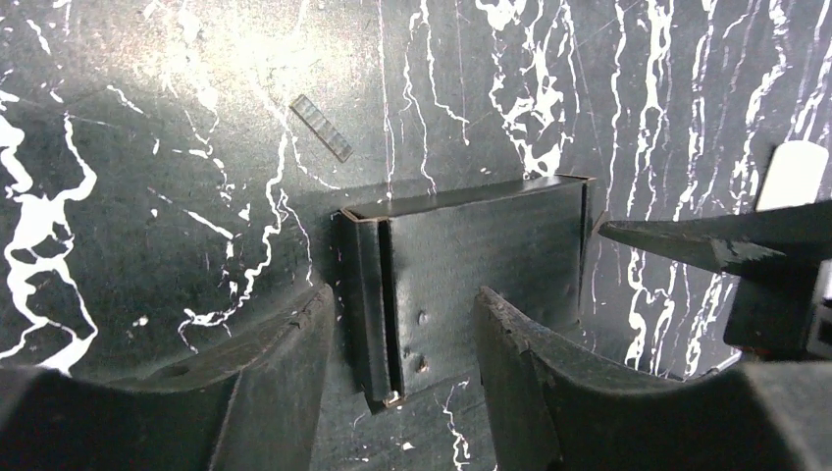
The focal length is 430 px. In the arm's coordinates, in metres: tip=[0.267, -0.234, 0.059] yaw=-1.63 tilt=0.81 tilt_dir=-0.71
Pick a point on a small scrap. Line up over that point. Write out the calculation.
Small scrap: at (304, 108)
Where the gripper would land: (374, 273)
Error right in the picture ≈ -0.017 m
Error up in the picture ≈ 0.062 m
Picture right, in the arm's axes = (cos(yaw), sin(yaw)) = (cos(-1.63), sin(-1.63)) = (-0.059, -0.998)
Picture up, in the arm's axes = (-sin(yaw), cos(yaw)) = (0.998, -0.059)
Move = error right * picture right + error up * picture up = -0.017 * (-0.059, -0.998) + 0.062 * (0.998, -0.059) = (0.063, 0.013) m
New position = tip + move = (0.267, -0.234) + (0.063, 0.013) = (0.330, -0.221) m
Length of the move = sqrt(0.063^2 + 0.013^2) = 0.064 m
Lined up before the move (within 0.02 m)? 0.064 >= 0.02, so no
